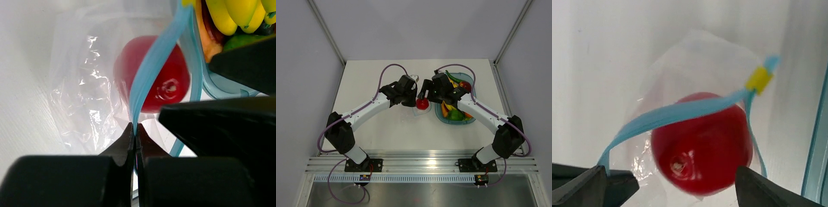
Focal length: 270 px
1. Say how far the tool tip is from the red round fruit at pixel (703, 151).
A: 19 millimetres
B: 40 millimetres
B: 40 millimetres
